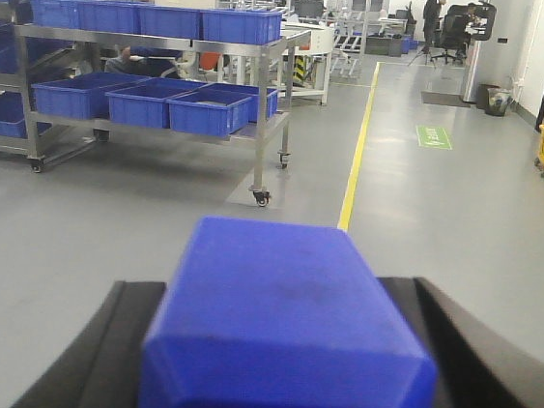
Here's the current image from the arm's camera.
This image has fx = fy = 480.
how far the point at <296, 328> from the point at <48, 281>
Options: 0.94 m | 2.06 m
2.06 m
Quick check: how far is the point at <15, 148> from the point at <97, 102>?
Options: 0.17 m | 0.35 m | 0.72 m
0.72 m
Measured from the camera, is the point at <39, 205> farther than the point at <48, 281>?
Options: Yes | No
Yes
What's the z-distance of the point at <296, 328> from the camera?
Options: 0.02 m | 0.01 m | 0.04 m | 0.07 m
0.07 m
What is the depth value of the point at <45, 147>?
Options: 1.47 m | 3.09 m
3.09 m
Report the depth value at the point at <126, 22>.
Options: 1.26 m | 4.73 m | 2.45 m
2.45 m
Give me the depth of the point at <15, 148>.
Options: 4.33 m | 2.96 m | 9.31 m | 6.35 m
2.96 m
